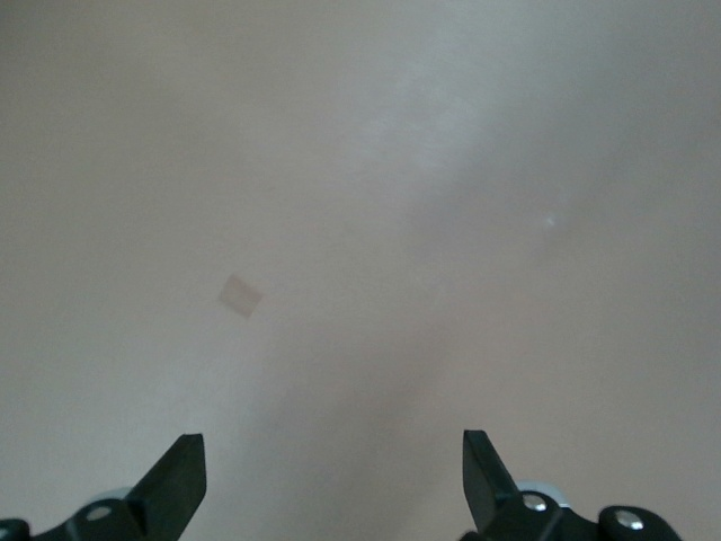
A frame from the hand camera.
depth of pixel (319, 112):
33.0 centimeters
pixel (643, 196) z-depth:
33.0 centimeters
3D distance between pixel (518, 271) and pixel (216, 294):
23.4 centimeters
camera depth of pixel (25, 220):
33.7 centimeters
camera depth of pixel (264, 372):
34.3 centimeters
